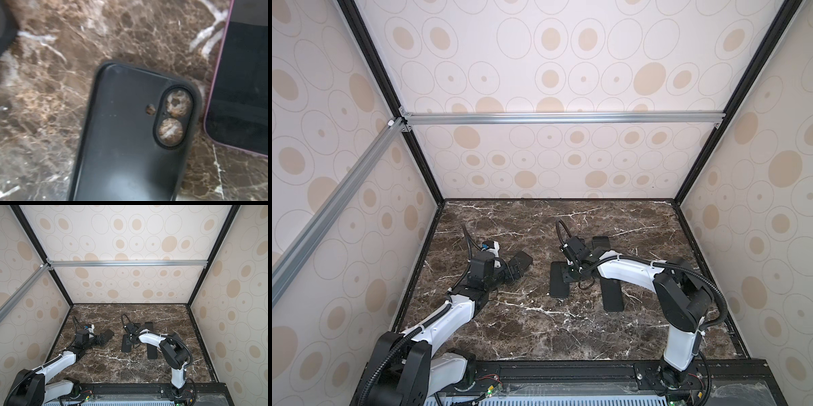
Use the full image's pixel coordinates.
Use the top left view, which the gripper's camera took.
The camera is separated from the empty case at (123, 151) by 5 in.
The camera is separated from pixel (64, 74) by 6 in.
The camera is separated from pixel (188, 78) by 4 in.
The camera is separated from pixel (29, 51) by 6 in.
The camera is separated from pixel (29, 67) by 6 in.
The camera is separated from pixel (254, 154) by 4 in.
